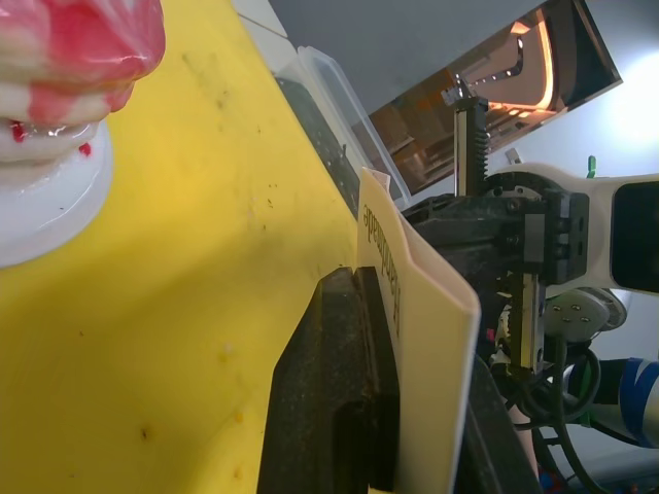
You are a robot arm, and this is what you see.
The distance between the lens and the point at [150, 248] is 16.7 cm.
The distance between the lens and the point at [221, 284] is 19.6 cm.
The distance between the lens and the point at [313, 206] is 34.2 cm.
The distance between the lens and the point at [53, 53] is 8.8 cm.
The distance between the lens and the point at [22, 58] is 8.5 cm.
The distance between the lens and the point at [304, 197] is 33.6 cm.
The distance from the point at [53, 53] to the point at [313, 206] is 25.9 cm.
The depth of the point at [495, 230] is 14.4 cm.
